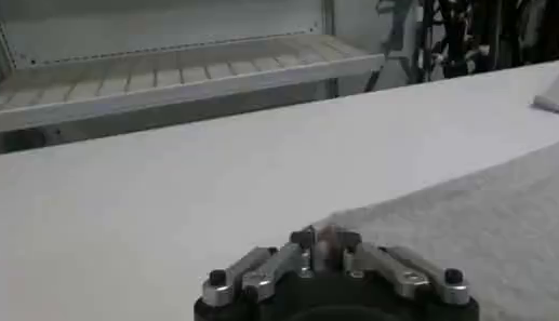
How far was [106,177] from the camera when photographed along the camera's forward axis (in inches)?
13.03

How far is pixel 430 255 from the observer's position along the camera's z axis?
0.213 metres

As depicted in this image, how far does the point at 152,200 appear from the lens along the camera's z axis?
0.294 metres

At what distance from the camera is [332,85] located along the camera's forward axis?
1.221 m

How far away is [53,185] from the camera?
327 mm

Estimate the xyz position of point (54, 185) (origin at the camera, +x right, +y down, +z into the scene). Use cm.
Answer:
(-19.8, 2.2, 32.7)

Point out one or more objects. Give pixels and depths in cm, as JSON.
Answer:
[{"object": "grey cloth", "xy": [519, 229], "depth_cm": 22.4}]

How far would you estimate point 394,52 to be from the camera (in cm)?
122.9

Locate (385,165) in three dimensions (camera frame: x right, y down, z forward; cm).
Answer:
(9.3, 0.5, 30.8)

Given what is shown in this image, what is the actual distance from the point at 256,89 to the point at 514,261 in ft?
2.217

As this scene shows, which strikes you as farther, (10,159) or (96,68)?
(96,68)

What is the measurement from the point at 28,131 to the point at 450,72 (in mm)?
1186

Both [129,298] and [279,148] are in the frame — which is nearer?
[129,298]

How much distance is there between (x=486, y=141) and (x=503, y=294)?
19.2 cm

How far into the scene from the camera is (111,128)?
108.6cm

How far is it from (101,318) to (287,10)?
1077 mm

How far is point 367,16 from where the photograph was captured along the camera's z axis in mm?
1174

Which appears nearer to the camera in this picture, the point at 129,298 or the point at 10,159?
the point at 129,298
